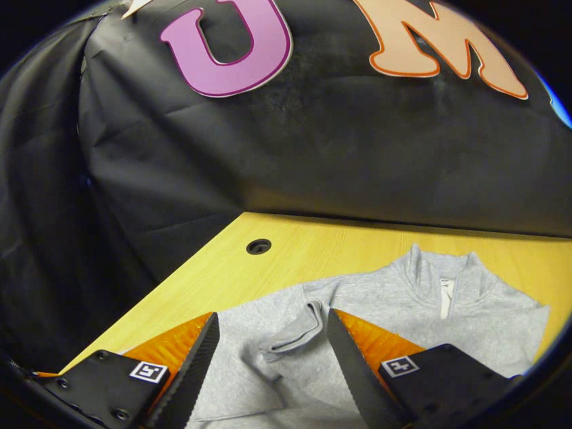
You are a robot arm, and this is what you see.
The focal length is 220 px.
From the lens, the point at column 423, row 189 is about 325 millimeters away.
Relative to the camera, the sweatshirt seen at column 393, row 312 sits at a depth of 225 millimeters.
The distance of the point at column 259, row 167 from the point at column 185, row 178 is about 185 millimeters.
